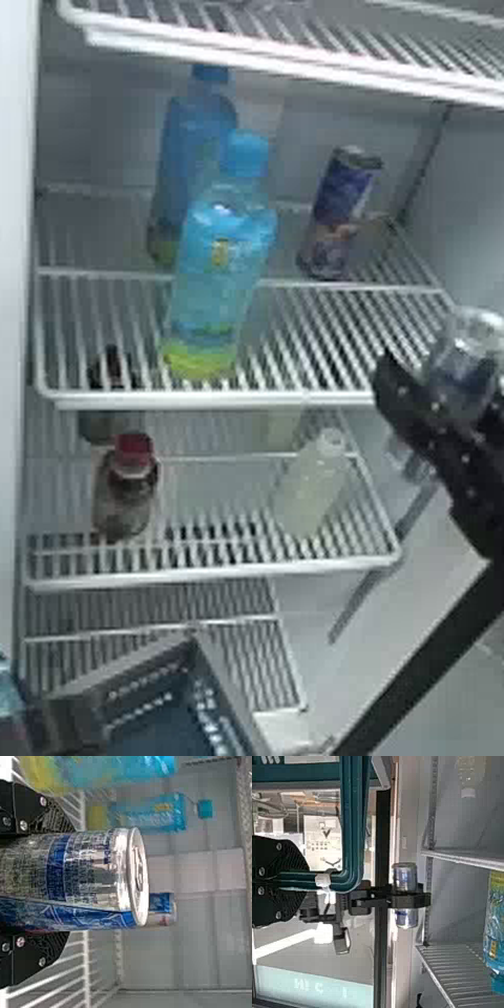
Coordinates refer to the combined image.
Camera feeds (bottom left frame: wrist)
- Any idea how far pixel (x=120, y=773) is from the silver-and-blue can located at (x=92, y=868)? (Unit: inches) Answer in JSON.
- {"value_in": 7.1}
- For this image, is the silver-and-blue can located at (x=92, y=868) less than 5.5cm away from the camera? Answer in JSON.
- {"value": false}
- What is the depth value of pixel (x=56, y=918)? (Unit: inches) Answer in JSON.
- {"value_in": 5.3}
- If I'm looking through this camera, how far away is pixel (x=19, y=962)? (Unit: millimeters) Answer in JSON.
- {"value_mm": 134}
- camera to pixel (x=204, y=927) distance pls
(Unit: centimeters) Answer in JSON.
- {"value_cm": 52.3}
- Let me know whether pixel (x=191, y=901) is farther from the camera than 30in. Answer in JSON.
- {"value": false}
